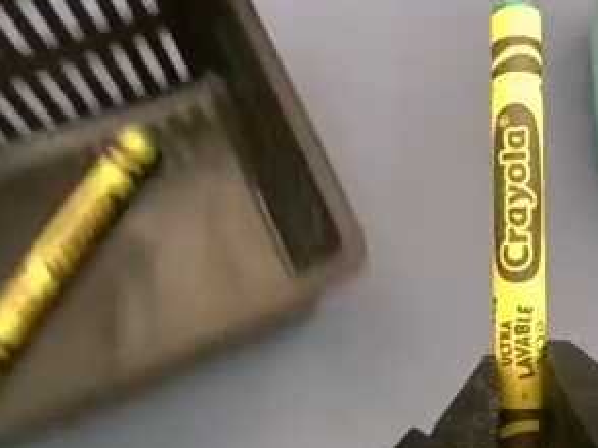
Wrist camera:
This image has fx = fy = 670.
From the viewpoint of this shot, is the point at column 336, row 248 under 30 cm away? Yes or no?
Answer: Yes
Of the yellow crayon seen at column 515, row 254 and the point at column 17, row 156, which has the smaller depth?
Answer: yellow crayon seen at column 515, row 254
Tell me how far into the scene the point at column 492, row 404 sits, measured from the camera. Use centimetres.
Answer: 7.7
